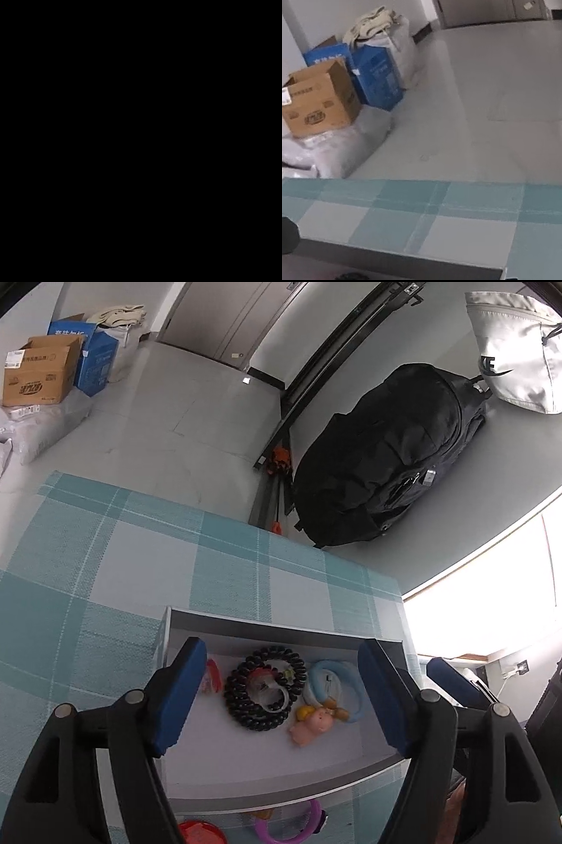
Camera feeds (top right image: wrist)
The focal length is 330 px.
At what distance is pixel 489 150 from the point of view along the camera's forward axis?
3.452 ft

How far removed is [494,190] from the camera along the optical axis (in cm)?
27.9

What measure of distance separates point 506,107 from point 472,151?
305mm

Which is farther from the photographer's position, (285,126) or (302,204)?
(285,126)

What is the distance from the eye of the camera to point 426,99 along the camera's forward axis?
1485 mm

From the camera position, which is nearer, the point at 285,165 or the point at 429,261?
the point at 429,261

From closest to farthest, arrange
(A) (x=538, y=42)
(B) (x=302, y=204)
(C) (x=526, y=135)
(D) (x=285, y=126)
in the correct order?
(B) (x=302, y=204) → (C) (x=526, y=135) → (D) (x=285, y=126) → (A) (x=538, y=42)

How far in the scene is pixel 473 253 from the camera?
0.751 feet

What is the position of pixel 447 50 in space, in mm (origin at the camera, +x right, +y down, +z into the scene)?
(172, -579, 2038)

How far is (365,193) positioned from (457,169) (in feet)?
2.315

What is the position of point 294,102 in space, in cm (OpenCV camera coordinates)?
(-46.0, -14.7, 113.0)

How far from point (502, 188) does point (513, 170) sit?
2.263ft

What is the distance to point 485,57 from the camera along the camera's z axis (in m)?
1.762

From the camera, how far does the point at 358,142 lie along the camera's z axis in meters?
1.149

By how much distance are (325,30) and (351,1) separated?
30.2cm

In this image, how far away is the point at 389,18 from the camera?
1.403m

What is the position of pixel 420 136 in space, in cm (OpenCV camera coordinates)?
(-0.5, -1.3, 123.0)

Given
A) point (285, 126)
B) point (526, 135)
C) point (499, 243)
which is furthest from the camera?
point (285, 126)

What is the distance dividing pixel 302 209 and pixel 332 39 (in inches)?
53.74

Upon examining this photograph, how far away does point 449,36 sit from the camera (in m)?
2.289

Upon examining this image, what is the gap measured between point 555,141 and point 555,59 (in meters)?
0.724

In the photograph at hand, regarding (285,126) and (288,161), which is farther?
(285,126)

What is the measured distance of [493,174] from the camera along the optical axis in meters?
0.949
